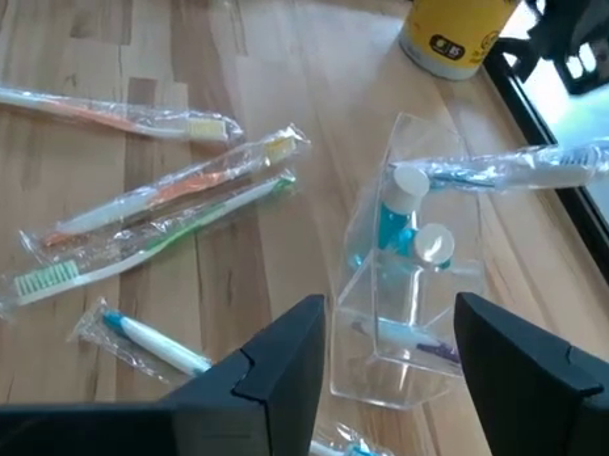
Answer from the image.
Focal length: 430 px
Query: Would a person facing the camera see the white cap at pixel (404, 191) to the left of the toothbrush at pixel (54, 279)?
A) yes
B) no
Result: A
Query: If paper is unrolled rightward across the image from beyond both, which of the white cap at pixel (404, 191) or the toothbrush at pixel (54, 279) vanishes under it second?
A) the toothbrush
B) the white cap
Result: B
